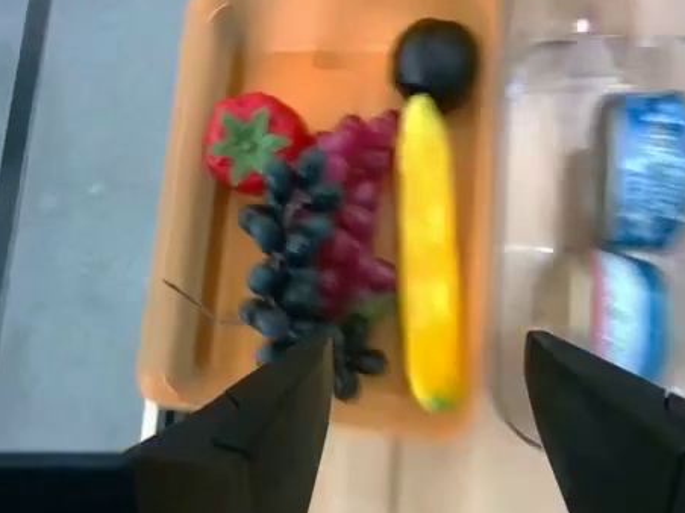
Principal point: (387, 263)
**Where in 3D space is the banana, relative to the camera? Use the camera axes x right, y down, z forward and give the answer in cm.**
(2.3, -1.0, 27.9)

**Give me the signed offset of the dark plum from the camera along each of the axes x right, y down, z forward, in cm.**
(2.6, -12.0, 28.2)

